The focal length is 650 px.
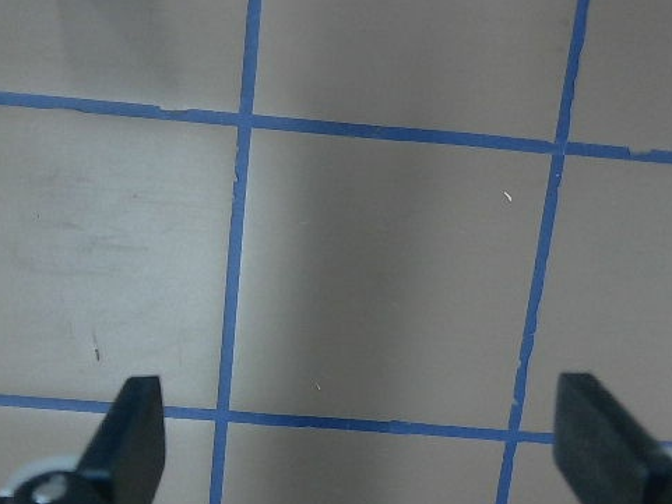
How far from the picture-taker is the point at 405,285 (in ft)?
1.69

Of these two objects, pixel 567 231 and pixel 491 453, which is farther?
pixel 491 453

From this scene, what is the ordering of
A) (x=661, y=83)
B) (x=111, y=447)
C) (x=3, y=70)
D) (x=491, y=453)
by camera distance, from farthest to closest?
1. (x=491, y=453)
2. (x=661, y=83)
3. (x=3, y=70)
4. (x=111, y=447)

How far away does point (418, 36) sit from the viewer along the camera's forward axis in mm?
474

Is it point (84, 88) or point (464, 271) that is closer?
point (84, 88)

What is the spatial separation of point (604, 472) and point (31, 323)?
47.5cm

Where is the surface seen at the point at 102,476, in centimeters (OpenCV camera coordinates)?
(-3.9, 3.8, 10.9)

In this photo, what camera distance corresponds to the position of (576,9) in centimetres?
47.7

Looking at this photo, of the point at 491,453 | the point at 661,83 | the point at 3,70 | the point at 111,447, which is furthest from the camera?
the point at 491,453

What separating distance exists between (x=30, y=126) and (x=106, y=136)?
5.6 centimetres

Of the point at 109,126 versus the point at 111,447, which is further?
the point at 109,126

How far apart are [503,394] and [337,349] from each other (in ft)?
0.46

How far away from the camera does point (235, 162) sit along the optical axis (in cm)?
48.5

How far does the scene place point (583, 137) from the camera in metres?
0.50

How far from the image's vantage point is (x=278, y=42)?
1.537 ft

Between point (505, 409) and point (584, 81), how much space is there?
0.869 ft

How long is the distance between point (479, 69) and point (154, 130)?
0.802 ft

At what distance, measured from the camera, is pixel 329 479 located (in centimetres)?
54.6

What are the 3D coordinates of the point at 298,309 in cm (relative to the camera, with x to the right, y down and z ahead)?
(-3.0, 4.5, 51.3)

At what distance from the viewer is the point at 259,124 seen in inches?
18.91

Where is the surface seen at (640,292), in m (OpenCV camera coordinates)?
(0.241, 0.032, 0.528)

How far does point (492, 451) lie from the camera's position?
550 millimetres

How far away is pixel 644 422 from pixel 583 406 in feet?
1.58
